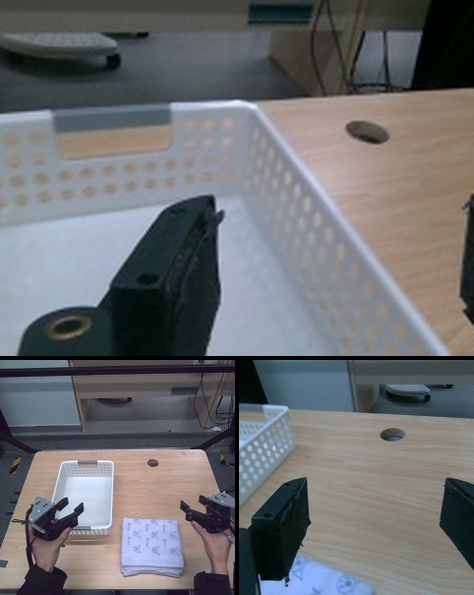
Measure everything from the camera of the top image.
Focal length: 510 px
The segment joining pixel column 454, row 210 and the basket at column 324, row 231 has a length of 8 inches.
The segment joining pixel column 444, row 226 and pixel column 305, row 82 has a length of 63 inches.
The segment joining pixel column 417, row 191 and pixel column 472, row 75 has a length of 42 inches.
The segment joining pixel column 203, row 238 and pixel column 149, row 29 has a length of 58 inches.
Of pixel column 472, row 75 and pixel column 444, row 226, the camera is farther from pixel column 472, row 75.
